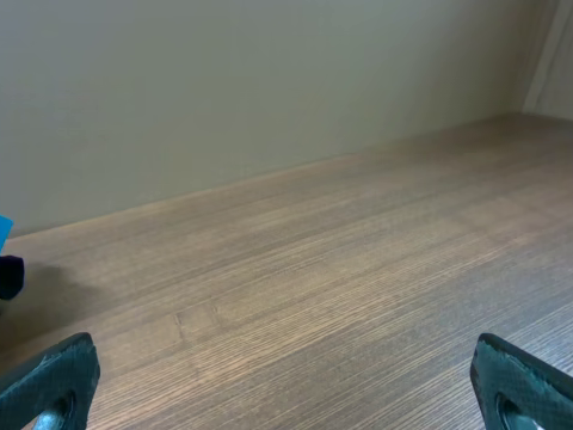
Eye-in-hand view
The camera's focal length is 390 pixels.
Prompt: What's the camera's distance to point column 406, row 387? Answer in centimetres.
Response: 29.0

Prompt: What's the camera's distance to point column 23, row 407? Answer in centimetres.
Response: 6.9

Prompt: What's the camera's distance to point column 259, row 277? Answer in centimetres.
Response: 42.2

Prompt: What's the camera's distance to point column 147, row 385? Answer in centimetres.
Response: 30.7

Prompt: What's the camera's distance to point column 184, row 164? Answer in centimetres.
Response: 61.2

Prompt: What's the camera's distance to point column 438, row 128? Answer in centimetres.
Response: 85.5

